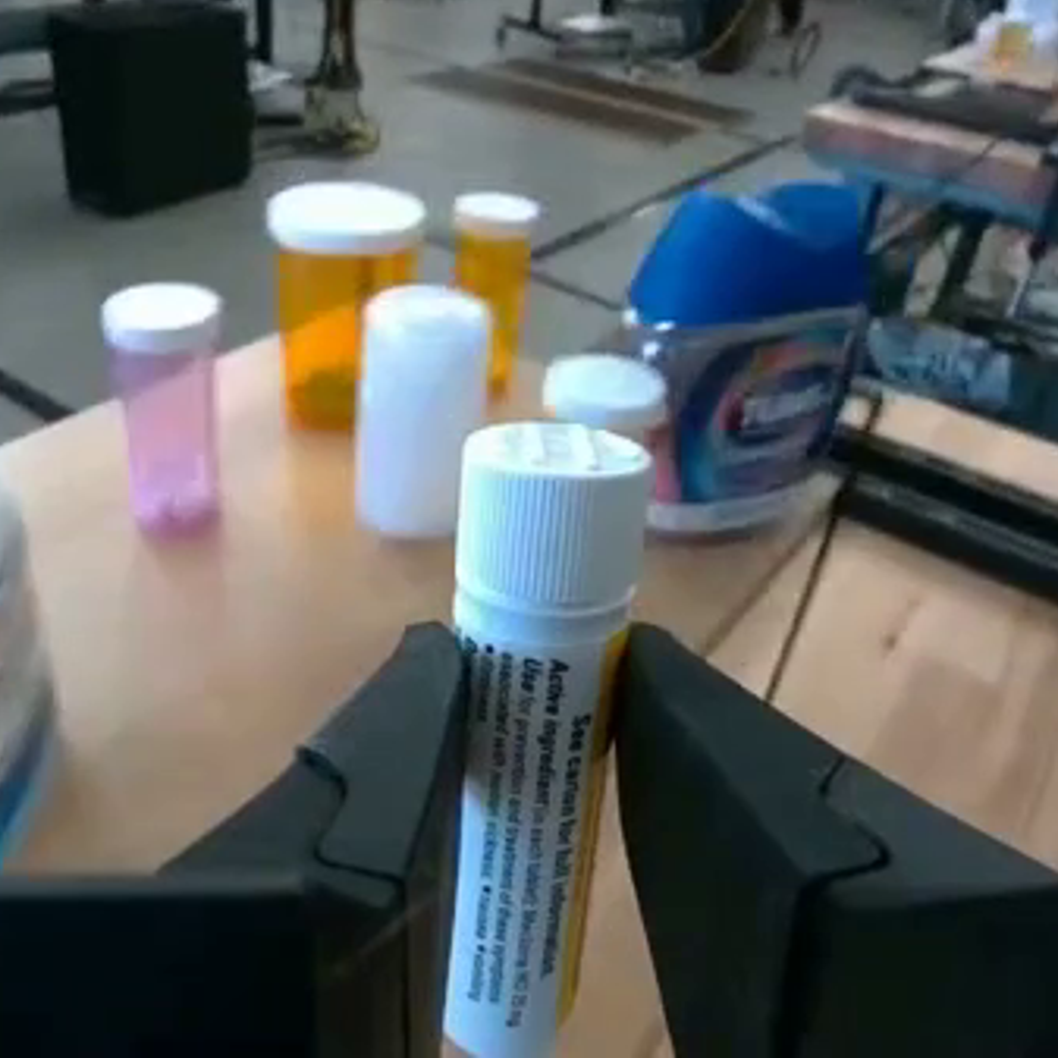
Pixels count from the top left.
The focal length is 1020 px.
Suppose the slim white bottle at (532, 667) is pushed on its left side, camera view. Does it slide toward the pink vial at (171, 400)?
No
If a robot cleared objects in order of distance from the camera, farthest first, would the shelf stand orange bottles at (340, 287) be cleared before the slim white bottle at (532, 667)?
Yes
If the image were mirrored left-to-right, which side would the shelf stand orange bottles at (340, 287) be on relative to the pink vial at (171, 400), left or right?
Left
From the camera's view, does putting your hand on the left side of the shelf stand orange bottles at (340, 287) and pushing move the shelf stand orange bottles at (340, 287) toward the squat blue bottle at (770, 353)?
Yes
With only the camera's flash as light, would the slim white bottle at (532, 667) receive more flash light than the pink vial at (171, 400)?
Yes
